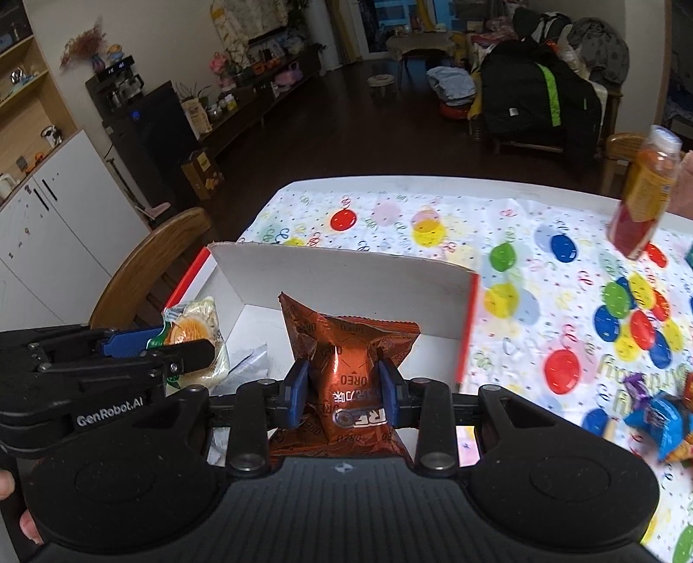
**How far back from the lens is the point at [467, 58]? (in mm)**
2663

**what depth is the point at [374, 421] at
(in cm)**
12.2

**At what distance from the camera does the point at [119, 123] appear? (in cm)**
150.9

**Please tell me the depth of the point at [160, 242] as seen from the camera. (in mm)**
550

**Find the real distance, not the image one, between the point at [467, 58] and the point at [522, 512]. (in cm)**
388.1

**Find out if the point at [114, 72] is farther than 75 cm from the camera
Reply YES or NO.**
YES

